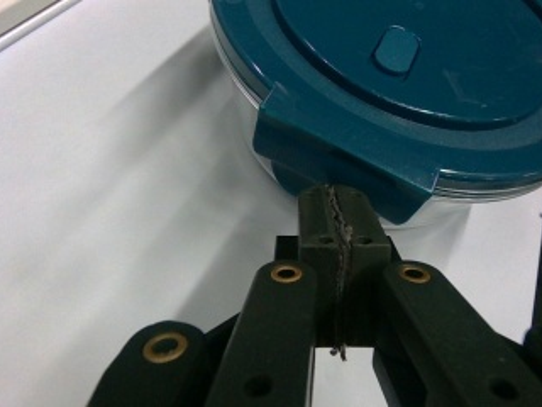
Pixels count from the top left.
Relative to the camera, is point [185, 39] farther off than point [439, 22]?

Yes.

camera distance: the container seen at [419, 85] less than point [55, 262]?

Yes.

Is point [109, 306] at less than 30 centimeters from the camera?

Yes.

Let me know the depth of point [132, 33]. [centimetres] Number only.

19.7

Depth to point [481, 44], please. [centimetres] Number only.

11.5

